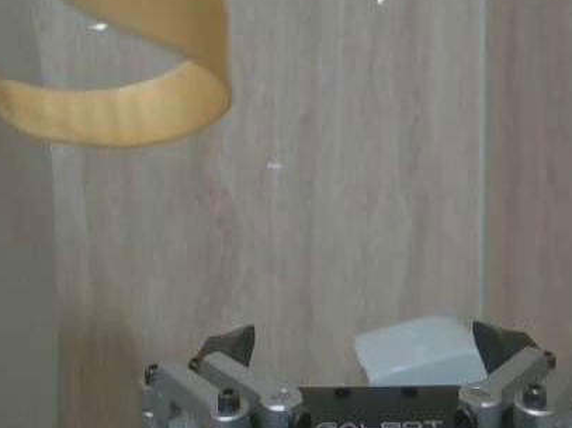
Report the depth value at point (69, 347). 0.462 m.
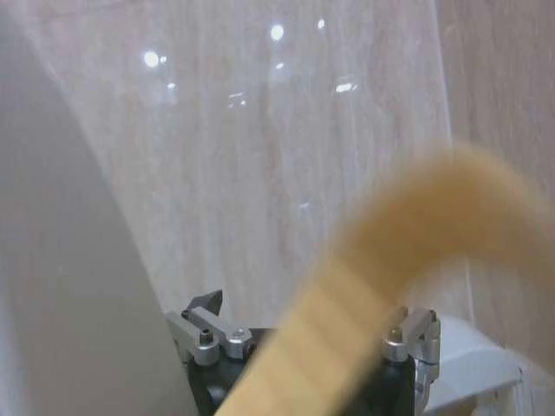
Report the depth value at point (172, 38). 0.458 m.
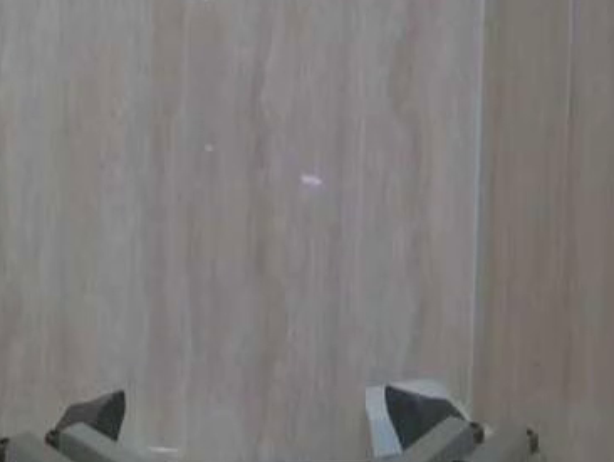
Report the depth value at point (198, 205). 0.780 m.
